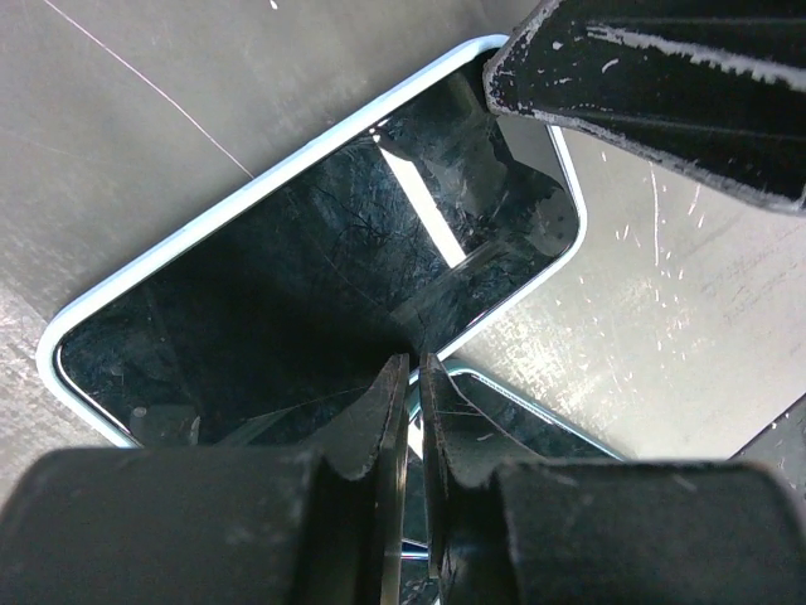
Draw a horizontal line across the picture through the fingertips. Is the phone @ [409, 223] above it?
yes
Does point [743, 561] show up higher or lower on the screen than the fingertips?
lower
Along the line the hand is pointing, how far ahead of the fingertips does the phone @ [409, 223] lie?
27 mm
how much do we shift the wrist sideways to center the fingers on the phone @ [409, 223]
1 mm left
